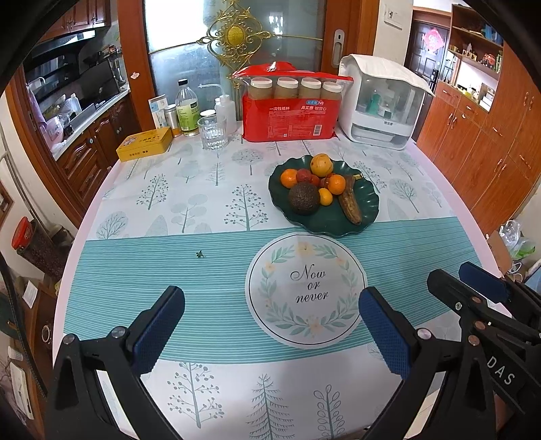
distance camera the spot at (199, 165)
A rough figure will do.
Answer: 51 cm
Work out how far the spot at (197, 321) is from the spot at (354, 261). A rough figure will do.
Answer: 28 cm
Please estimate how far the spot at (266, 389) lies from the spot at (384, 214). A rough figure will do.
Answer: 41 cm
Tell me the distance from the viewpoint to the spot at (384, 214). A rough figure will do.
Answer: 42 cm
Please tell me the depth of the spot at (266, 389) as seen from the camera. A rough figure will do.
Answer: 22 cm
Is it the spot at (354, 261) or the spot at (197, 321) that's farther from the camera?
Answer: the spot at (354, 261)
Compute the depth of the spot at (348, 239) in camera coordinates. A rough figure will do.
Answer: 38 cm
